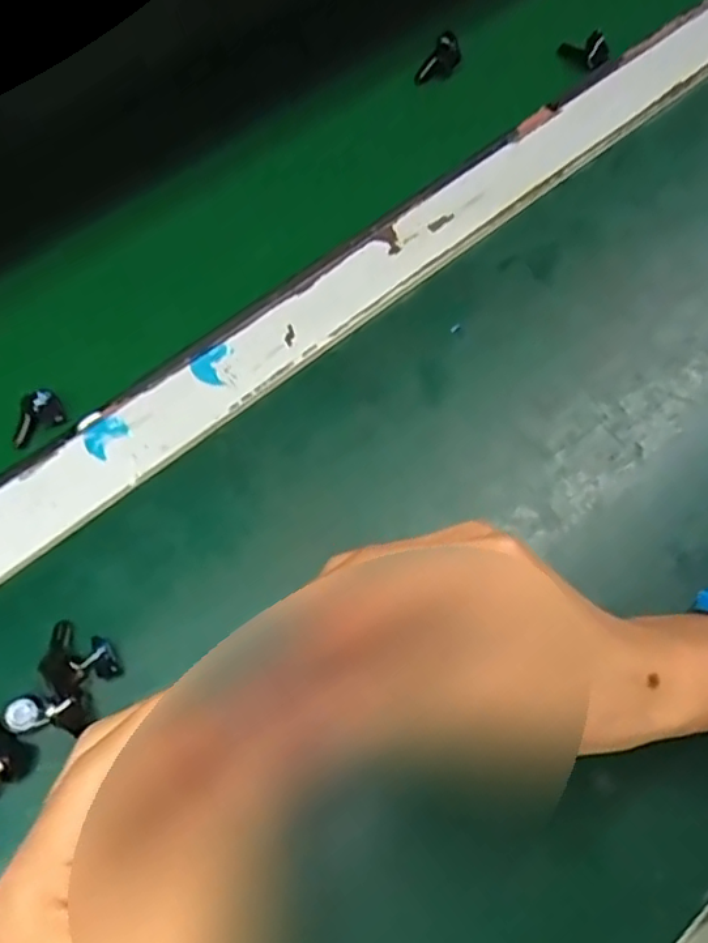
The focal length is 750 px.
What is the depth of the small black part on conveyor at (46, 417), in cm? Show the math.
Edges: (12, 442), (66, 410)
Actual span ≈ 3.1 cm
Span in the image = √((66 - 12)² + (442 - 410)²) = 63 px
Distance = focal length · actual span / span in the image = 750 · 3.1 / 63 = 36.9 cm
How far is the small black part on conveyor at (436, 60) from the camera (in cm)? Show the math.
Edges: (452, 31), (418, 86)
Actual span ≈ 4.1 cm
Span in the image = √((452 - 418)² + (86 - 31)²) = 65 px
Distance = focal length · actual span / span in the image = 750 · 4.1 / 65 = 47.3 cm
